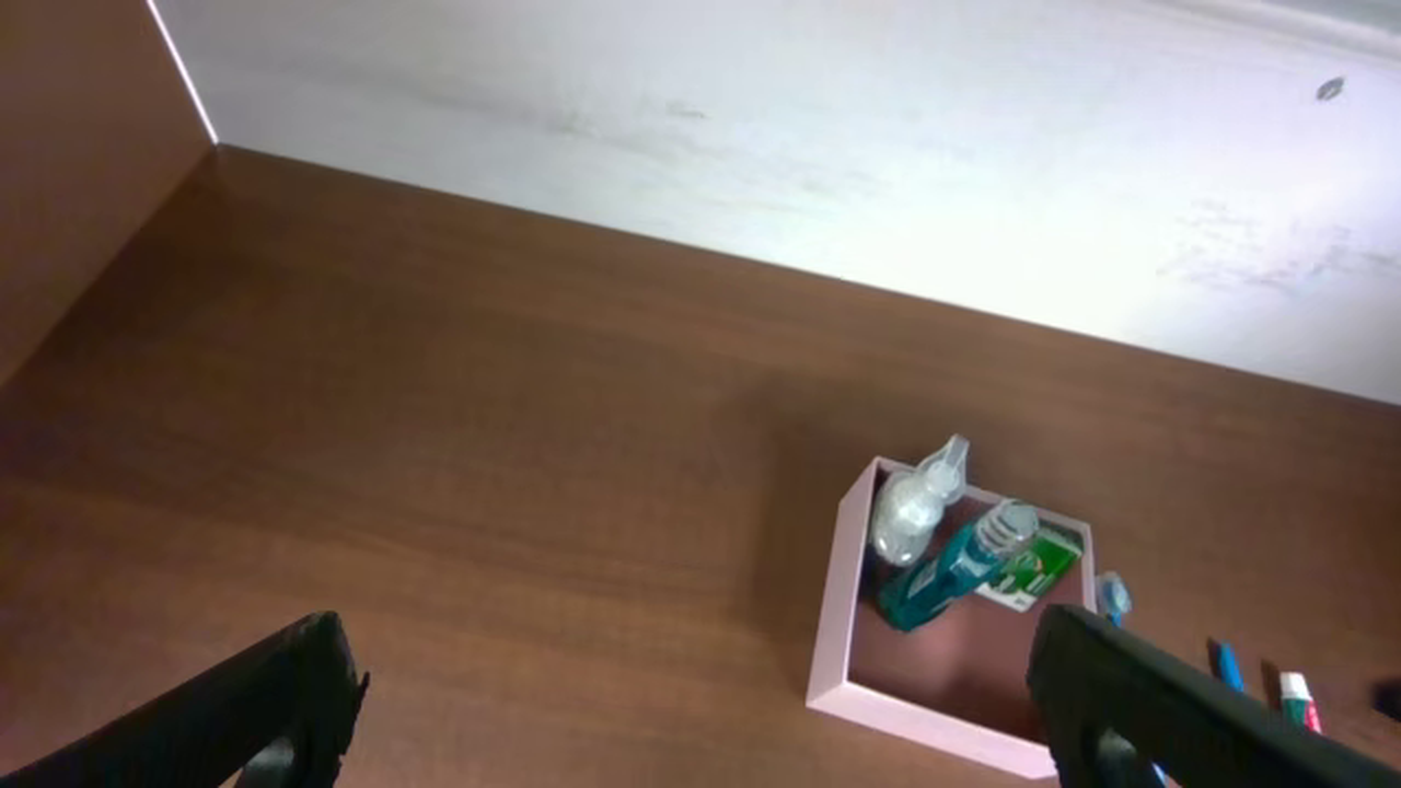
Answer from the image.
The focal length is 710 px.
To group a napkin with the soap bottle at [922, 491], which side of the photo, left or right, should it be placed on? right
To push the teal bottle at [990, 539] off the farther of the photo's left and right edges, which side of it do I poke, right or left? right
